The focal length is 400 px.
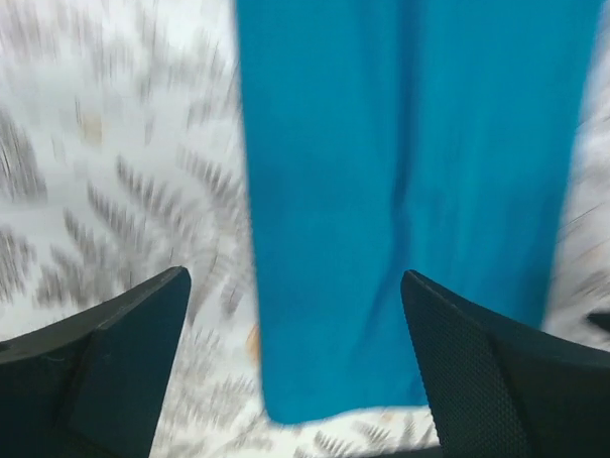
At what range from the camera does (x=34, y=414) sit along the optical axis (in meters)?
0.06

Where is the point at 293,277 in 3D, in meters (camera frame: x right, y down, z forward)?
(-0.007, 0.029, 0.233)

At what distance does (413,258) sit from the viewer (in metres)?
0.25

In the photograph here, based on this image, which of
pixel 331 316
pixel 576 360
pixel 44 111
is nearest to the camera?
pixel 576 360

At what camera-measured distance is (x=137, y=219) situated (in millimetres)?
199

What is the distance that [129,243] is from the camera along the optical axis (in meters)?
0.20

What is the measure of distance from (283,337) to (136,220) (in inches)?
4.46

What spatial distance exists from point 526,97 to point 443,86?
0.06 metres

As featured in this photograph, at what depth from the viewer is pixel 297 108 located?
19.7cm

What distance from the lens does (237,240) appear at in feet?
0.71

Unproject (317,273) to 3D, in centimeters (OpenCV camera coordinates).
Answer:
(0.7, 2.7, 23.5)

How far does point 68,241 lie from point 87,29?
0.327 ft

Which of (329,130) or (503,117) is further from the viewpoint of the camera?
(503,117)

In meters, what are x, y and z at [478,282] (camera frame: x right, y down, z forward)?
(0.116, 0.036, 0.267)

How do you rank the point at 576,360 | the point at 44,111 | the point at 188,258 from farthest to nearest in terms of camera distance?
the point at 188,258 > the point at 44,111 > the point at 576,360

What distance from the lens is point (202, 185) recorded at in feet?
0.66

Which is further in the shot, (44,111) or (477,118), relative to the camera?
(477,118)

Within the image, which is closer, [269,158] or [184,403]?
[269,158]

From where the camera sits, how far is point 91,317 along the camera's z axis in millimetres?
94

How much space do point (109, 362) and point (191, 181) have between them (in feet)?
0.41

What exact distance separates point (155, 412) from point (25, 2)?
167 mm

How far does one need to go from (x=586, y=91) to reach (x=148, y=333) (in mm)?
268

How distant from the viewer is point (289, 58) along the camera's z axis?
0.19 metres
